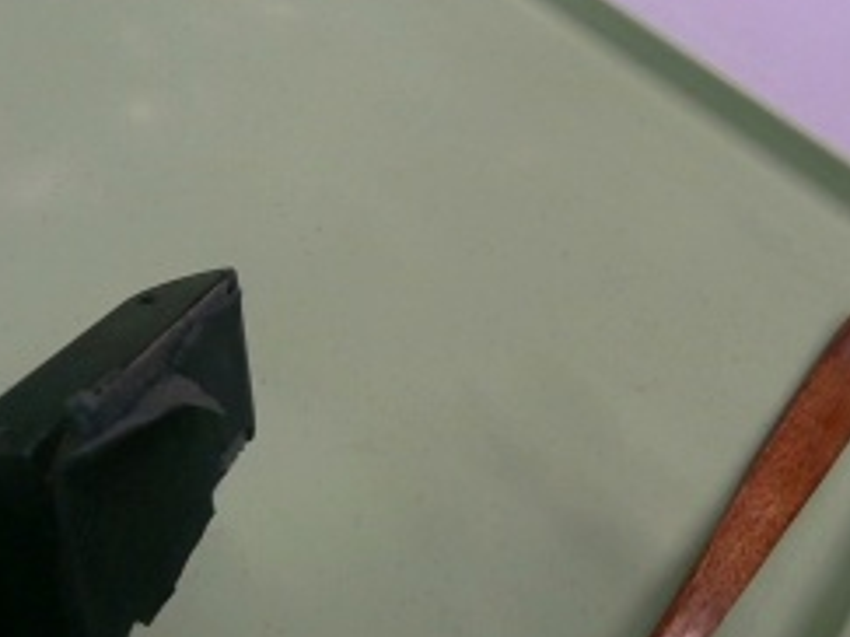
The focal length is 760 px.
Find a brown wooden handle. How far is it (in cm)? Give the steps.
Pixel: (781, 495)
Opposite edges: (742, 482), (797, 521)
Size in pixels = √((797 − 742)² + (521 − 482)²) = 67 px
Physical size ≈ 1.4 cm
Distance from the camera = focal length × physical size ÷ size in pixels = 760 × 1.4 ÷ 67 = 15.9 cm
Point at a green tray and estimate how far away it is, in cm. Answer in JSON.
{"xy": [316, 187], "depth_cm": 19.2}
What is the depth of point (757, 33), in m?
0.24
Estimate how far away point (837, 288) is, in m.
0.19
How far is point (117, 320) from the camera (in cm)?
7.8
